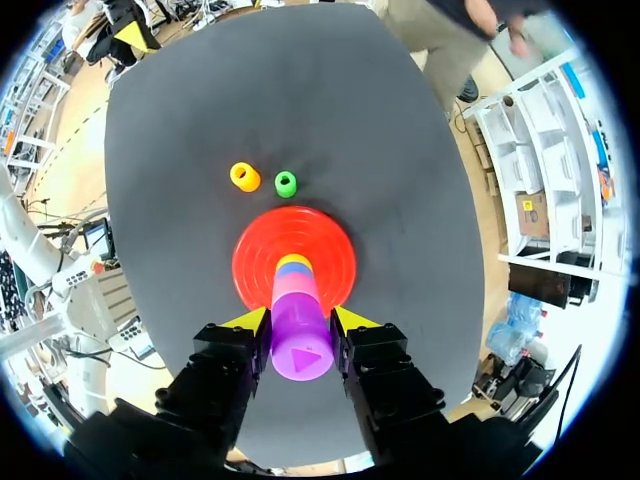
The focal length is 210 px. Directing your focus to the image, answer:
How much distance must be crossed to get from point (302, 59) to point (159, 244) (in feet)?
1.310

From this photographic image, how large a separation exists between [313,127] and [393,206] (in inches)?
6.72

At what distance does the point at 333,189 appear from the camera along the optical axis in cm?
29.7

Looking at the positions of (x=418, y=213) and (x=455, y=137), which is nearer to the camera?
(x=418, y=213)

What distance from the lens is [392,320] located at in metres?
0.314

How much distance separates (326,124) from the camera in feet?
0.954

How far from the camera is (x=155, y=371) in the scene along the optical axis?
962 mm

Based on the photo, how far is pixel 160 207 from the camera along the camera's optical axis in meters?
0.278

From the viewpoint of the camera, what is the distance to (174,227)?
28.1cm

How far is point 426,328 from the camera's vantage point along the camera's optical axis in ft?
1.053

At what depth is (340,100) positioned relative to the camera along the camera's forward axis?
290mm

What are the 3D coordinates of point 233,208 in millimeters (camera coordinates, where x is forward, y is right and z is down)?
(287, -105, -35)

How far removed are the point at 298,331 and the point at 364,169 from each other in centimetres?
26.8

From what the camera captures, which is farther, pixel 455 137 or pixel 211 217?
pixel 455 137

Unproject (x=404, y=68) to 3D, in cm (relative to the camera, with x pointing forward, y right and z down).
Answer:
(29.5, 19.5, -33.2)

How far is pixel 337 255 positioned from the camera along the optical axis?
0.278 meters

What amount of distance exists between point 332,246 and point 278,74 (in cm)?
29.7

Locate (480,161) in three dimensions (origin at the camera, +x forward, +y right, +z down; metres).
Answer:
(1.077, 1.245, -0.519)

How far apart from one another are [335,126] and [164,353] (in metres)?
0.505

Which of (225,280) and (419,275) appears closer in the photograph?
(225,280)

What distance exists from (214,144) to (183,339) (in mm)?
330
